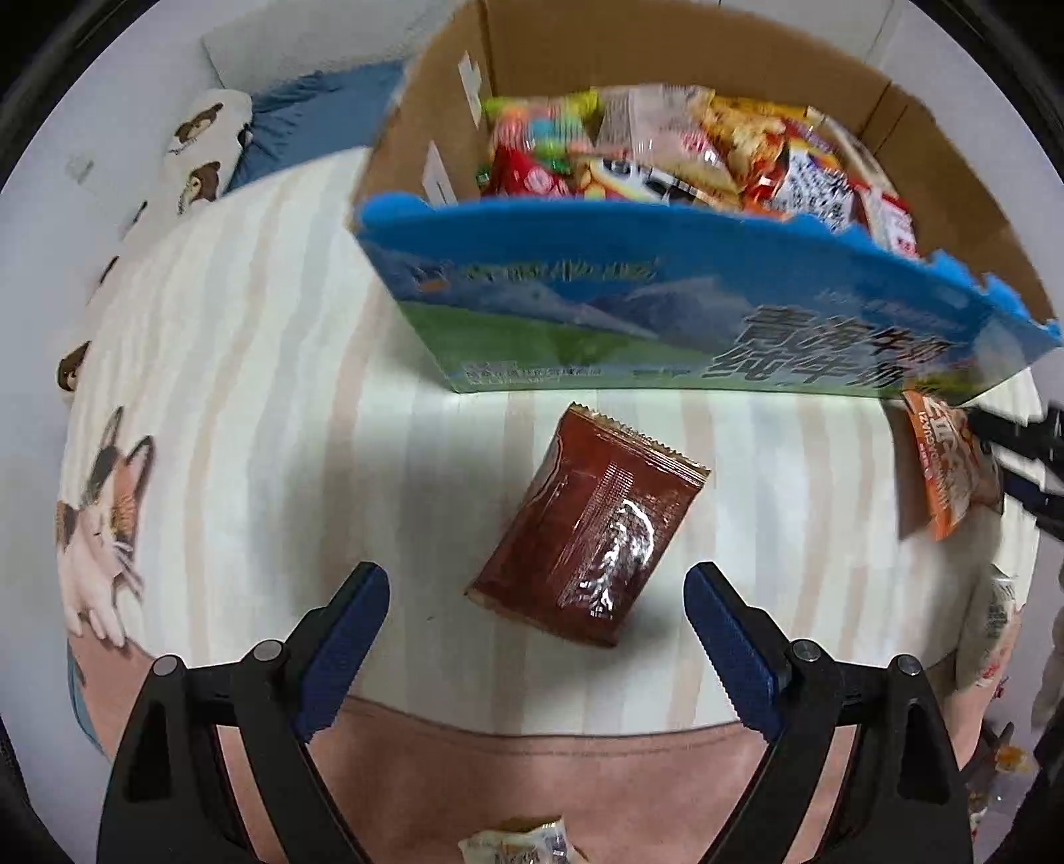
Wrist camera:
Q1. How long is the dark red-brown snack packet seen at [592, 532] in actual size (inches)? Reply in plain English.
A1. Measured end to end, the dark red-brown snack packet seen at [592, 532] is approximately 3.5 in.

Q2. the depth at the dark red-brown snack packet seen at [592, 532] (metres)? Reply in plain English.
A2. In camera coordinates, the dark red-brown snack packet seen at [592, 532] has a depth of 0.155 m.

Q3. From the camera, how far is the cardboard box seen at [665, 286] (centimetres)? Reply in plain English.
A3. From the lens, the cardboard box seen at [665, 286] is about 9.8 cm away.

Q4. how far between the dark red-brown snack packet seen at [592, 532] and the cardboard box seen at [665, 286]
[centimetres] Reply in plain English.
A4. The 3D distance between the dark red-brown snack packet seen at [592, 532] and the cardboard box seen at [665, 286] comes to 9.5 cm.

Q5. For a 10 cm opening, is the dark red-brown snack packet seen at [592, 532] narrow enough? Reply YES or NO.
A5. YES

